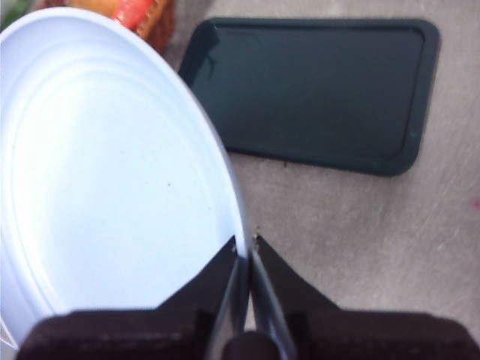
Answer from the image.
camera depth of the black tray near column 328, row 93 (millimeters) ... 336
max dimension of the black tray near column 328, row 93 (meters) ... 0.270
